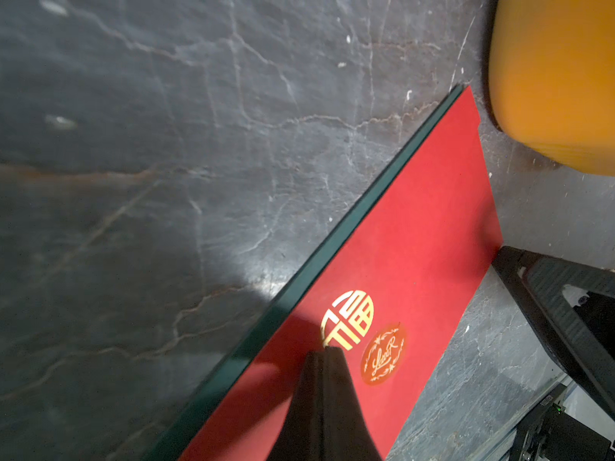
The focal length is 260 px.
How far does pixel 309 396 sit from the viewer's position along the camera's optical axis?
0.244 ft

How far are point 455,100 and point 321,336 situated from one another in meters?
0.112

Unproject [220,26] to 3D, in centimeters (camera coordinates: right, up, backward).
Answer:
(-2.1, 4.5, -6.1)

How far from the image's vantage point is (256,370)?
0.085 metres

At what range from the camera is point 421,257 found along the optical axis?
0.121m

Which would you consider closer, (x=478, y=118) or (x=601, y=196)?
(x=478, y=118)

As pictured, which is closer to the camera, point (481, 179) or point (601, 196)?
point (481, 179)

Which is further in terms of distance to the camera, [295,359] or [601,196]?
[601,196]

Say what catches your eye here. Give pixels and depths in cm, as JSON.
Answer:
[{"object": "dark green envelope", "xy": [361, 212], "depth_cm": 9.6}]

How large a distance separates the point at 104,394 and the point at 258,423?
4.7 centimetres

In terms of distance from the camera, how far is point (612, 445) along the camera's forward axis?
0.296 m

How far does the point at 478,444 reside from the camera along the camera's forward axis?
232 millimetres

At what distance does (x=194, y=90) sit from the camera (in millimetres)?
61

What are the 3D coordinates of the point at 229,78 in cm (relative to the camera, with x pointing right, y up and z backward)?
(-1.9, 3.6, -6.4)

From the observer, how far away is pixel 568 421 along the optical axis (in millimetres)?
327

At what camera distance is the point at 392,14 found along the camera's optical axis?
3.33 inches

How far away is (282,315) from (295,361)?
1.8cm

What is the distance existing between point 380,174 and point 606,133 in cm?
9.6
